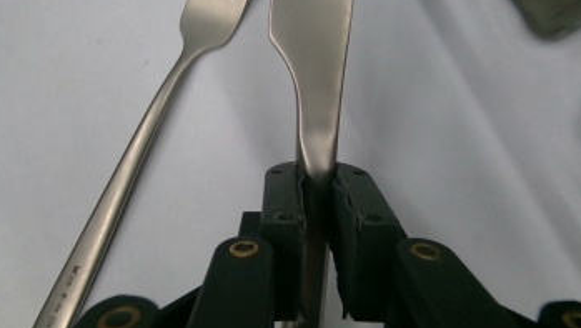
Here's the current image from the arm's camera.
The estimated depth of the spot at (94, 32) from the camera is 14cm.
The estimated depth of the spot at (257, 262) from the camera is 7cm.
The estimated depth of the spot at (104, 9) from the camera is 14cm.
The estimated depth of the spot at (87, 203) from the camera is 13cm.
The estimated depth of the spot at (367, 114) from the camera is 14cm.
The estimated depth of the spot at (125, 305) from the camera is 6cm.
